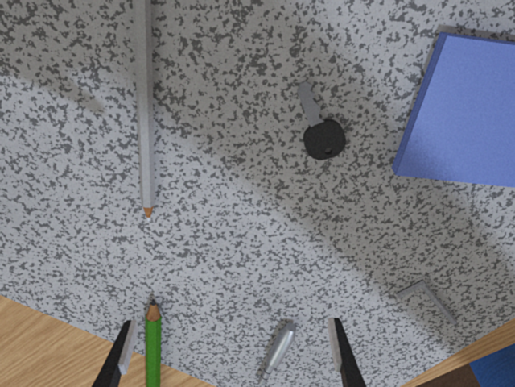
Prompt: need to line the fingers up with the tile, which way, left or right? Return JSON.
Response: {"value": "right"}

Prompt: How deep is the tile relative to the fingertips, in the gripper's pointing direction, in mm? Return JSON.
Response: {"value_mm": 95}

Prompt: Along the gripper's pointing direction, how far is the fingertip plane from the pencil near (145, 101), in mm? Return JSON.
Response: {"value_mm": 92}

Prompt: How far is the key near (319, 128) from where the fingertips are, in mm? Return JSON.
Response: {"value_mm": 109}

